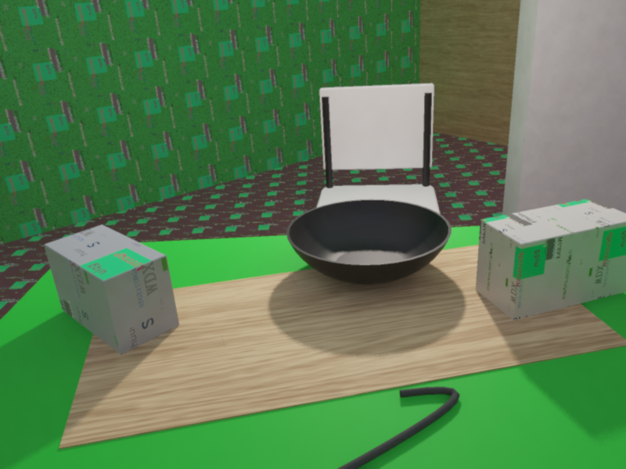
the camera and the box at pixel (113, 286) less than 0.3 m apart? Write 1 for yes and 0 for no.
0
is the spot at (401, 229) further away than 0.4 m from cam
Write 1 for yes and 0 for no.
1
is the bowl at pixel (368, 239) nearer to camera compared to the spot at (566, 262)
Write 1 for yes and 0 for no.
0
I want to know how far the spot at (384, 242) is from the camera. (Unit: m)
~0.657 m
